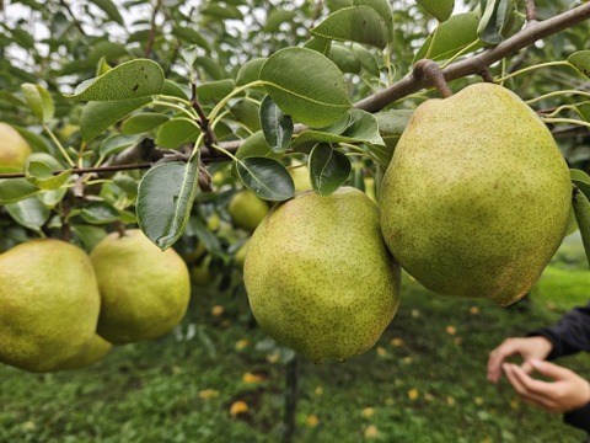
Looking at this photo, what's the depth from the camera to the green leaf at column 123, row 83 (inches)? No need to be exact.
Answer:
Looks like 13 inches.
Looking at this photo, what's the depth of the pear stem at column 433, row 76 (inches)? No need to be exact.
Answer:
Looks like 14 inches.
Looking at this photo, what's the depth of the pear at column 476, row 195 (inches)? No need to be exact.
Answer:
Looks like 12 inches.
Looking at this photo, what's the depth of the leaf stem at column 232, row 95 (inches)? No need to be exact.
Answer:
Looks like 15 inches.
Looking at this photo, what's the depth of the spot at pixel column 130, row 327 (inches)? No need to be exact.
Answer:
Looks like 20 inches.
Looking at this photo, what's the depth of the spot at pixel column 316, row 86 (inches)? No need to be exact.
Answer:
Looks like 13 inches.
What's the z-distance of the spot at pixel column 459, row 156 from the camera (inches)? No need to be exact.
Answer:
Around 12 inches.
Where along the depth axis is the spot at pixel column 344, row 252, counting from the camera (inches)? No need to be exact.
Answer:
It's 14 inches away.
